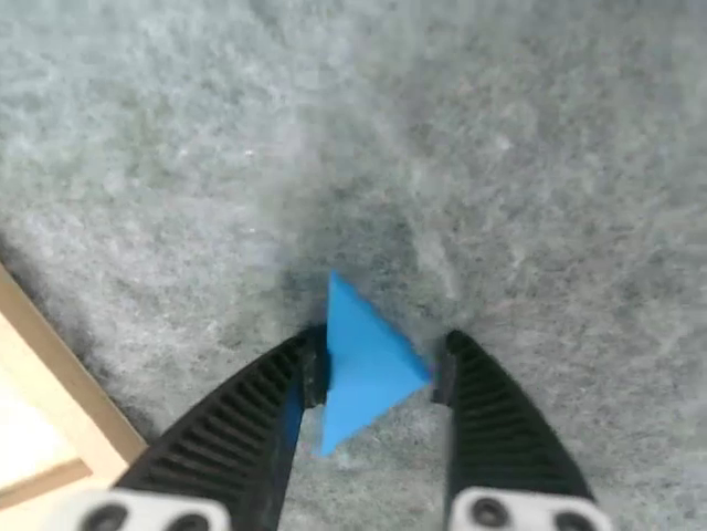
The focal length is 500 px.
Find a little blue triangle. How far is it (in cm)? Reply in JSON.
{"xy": [370, 377], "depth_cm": 12.4}
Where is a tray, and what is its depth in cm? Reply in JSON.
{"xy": [66, 382], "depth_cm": 12.5}
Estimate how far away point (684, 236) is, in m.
0.111
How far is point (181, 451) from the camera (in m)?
0.087
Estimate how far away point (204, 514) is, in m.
0.074
